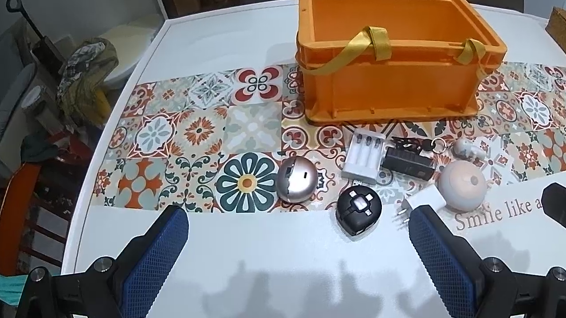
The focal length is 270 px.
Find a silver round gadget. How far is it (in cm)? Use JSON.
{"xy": [297, 178], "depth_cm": 33.4}
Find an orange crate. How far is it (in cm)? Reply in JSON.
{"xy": [423, 82], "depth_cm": 35.5}
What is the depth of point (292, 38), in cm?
57.5
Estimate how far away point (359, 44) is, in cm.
29.7
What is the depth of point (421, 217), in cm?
9.9
